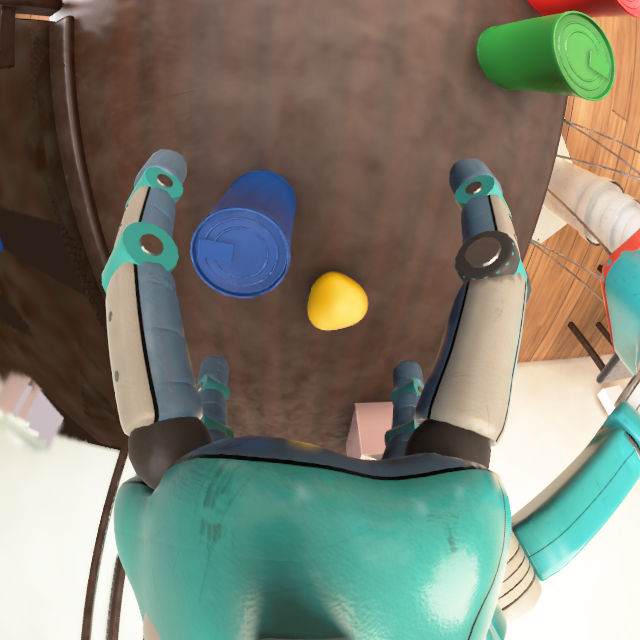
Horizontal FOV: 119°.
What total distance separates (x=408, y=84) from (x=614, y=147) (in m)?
1.46

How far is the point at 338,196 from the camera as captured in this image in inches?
10.88

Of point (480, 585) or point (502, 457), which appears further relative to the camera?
point (502, 457)

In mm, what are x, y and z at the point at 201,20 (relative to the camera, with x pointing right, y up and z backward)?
(-100, 253, -158)

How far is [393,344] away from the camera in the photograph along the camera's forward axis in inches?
15.96

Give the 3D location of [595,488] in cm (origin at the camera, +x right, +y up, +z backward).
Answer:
(27.1, -16.6, -18.3)

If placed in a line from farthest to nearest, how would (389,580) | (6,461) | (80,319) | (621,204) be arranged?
(621,204) → (80,319) → (6,461) → (389,580)

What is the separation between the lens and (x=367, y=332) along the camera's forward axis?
1.278 ft

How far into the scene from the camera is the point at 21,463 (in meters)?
0.16

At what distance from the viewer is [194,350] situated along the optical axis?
0.40 meters

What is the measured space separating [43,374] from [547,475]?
171.6 cm

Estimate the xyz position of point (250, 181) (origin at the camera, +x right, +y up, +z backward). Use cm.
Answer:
(-5.5, 11.1, -22.5)

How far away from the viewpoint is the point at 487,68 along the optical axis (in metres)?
0.18

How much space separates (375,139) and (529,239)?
0.730 feet

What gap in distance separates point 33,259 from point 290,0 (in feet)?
1.06

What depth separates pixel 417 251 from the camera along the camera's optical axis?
12.45 inches

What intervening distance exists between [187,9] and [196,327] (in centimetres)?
35.9

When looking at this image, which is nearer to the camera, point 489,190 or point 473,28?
point 489,190

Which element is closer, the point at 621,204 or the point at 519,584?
the point at 519,584

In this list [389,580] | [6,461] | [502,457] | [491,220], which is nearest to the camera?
[389,580]

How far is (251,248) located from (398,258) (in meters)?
0.18

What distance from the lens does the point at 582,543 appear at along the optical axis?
0.507ft

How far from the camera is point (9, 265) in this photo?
0.17 m
